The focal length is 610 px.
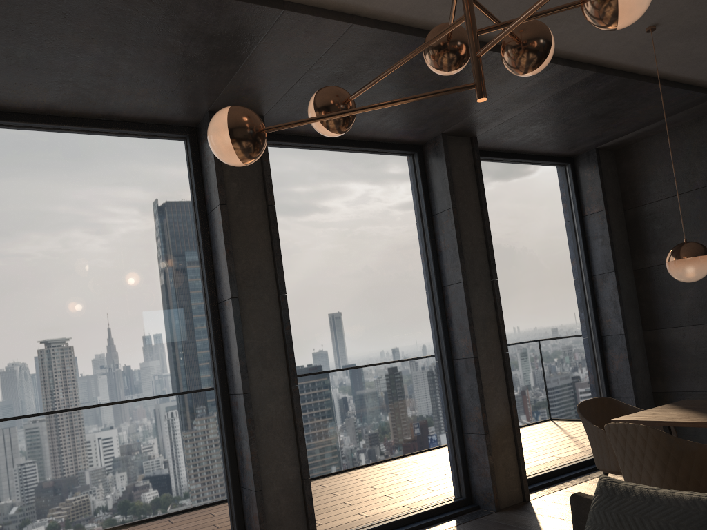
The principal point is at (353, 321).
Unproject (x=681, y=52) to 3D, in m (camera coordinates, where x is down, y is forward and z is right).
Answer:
(-1.79, 4.05, 2.18)

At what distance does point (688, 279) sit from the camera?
11.6 ft

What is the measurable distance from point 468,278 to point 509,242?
2.97ft

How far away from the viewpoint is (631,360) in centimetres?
577

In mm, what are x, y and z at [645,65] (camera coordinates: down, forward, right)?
(-1757, 4187, 2008)

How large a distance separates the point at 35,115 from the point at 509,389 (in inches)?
151

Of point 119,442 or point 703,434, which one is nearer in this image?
point 119,442

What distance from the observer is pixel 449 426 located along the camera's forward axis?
4.94m

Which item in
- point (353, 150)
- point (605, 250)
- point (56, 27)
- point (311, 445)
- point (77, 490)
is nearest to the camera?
point (56, 27)

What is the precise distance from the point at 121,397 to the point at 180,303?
689mm

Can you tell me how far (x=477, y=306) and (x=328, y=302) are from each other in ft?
4.08

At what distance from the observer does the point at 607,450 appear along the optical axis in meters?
3.83

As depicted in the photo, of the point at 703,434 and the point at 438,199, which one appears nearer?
the point at 438,199

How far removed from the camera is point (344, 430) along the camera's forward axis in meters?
4.44

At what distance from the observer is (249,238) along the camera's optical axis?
155 inches

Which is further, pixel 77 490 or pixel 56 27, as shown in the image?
pixel 77 490

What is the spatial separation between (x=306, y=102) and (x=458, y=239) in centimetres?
163

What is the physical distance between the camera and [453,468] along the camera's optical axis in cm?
492

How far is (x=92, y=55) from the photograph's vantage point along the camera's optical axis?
3.04m

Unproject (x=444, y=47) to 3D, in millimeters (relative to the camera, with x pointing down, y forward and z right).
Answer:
(-1036, 2312, 344)

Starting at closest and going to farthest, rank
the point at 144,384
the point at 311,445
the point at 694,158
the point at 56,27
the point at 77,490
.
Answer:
1. the point at 56,27
2. the point at 77,490
3. the point at 144,384
4. the point at 311,445
5. the point at 694,158

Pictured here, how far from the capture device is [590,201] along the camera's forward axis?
595 centimetres

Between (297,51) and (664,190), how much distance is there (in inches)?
157
